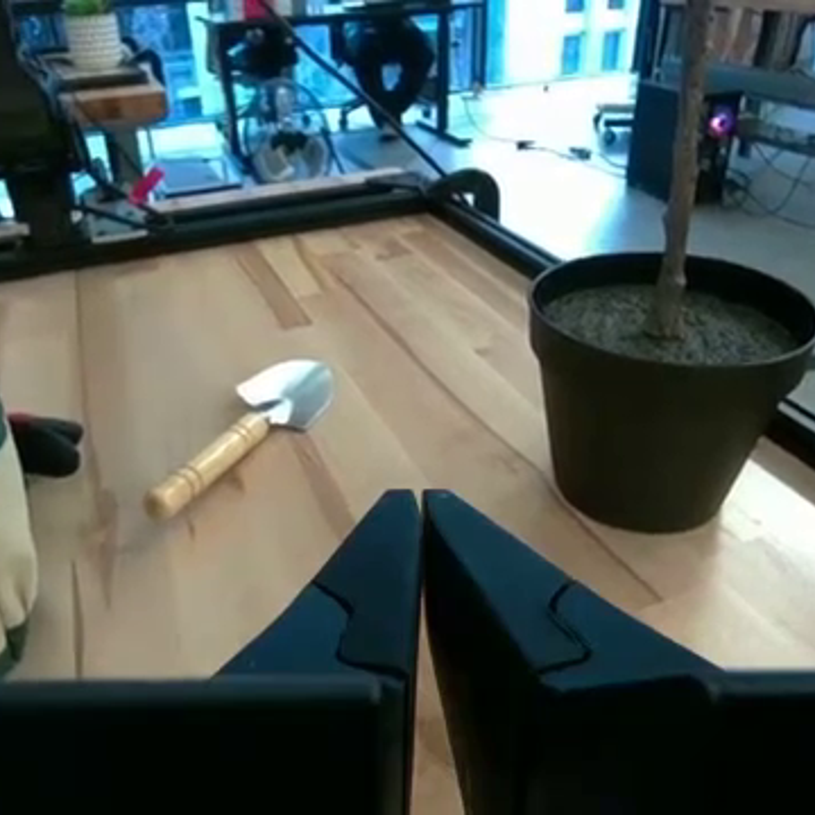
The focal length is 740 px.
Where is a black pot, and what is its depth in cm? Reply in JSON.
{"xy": [653, 422], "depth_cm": 30.0}
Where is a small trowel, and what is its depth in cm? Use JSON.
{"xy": [286, 392], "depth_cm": 43.1}
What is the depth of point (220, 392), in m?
0.466
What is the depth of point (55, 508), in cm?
37.4
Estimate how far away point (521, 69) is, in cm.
465.1
